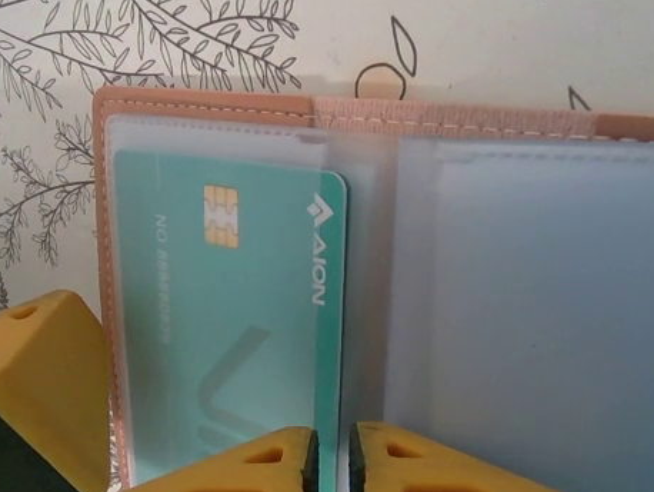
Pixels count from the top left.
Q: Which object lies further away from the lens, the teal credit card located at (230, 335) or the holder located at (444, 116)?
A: The teal credit card
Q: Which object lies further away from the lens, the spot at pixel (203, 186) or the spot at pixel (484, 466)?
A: The spot at pixel (203, 186)
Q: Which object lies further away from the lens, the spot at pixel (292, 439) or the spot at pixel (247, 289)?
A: The spot at pixel (247, 289)
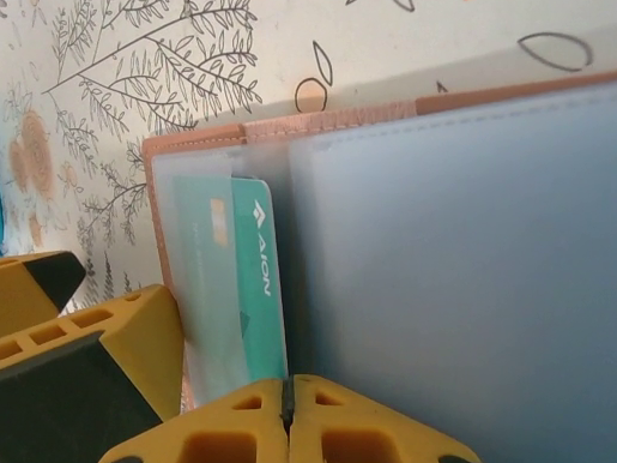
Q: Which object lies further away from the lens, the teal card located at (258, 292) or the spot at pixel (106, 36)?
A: The spot at pixel (106, 36)
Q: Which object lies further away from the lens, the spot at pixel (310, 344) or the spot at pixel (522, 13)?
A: The spot at pixel (310, 344)
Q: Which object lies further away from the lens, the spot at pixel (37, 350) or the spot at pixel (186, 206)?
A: The spot at pixel (186, 206)
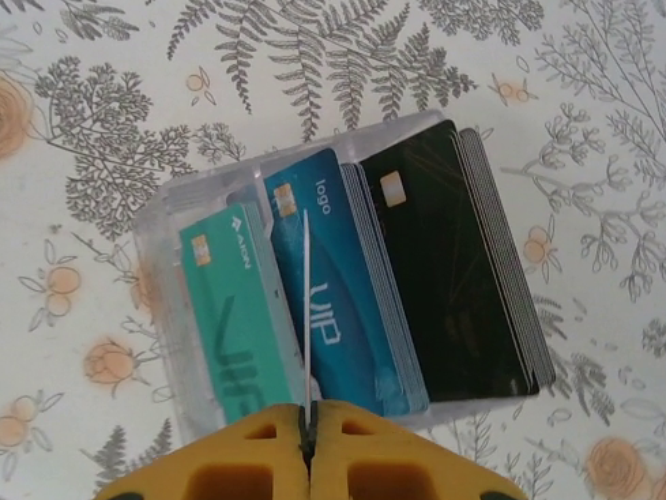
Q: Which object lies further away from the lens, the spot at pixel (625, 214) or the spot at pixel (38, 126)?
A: The spot at pixel (625, 214)
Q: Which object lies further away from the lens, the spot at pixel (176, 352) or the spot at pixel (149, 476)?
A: The spot at pixel (176, 352)
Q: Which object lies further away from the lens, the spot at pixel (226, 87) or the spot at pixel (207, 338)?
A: The spot at pixel (226, 87)
